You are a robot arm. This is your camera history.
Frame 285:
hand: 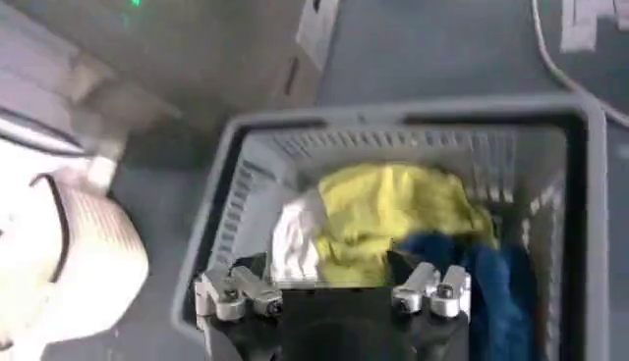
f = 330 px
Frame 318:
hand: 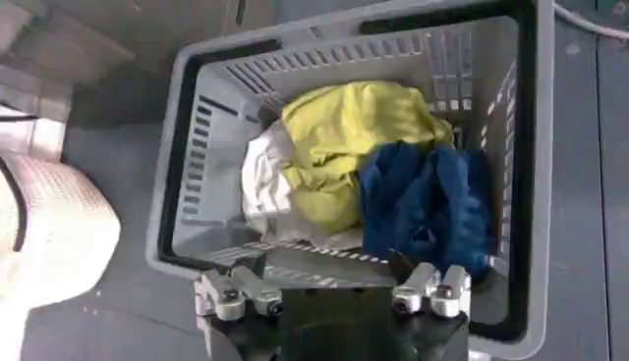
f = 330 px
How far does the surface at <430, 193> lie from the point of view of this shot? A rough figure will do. about 0.36 m
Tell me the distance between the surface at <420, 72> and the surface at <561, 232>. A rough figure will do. about 0.27 m
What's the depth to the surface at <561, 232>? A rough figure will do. about 0.40 m
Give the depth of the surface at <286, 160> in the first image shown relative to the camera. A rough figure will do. about 0.55 m
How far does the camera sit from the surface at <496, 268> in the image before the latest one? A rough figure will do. about 0.31 m
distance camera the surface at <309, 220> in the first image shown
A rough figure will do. about 0.54 m
